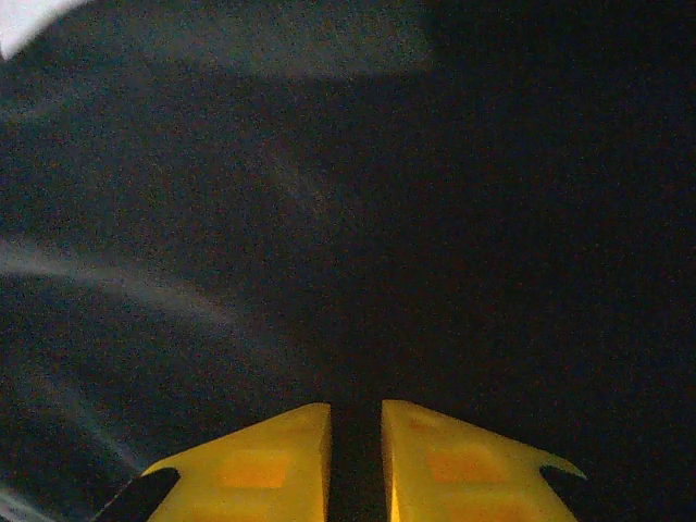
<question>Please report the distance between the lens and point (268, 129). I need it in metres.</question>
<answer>0.092 m</answer>
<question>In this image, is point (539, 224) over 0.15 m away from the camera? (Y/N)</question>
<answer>N</answer>
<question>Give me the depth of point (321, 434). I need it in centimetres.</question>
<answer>7.5 cm</answer>
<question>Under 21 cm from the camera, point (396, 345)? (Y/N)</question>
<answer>Y</answer>
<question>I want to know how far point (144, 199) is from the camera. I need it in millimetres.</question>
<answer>111 mm</answer>
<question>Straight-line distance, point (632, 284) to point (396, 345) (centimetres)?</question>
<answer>4.3 cm</answer>
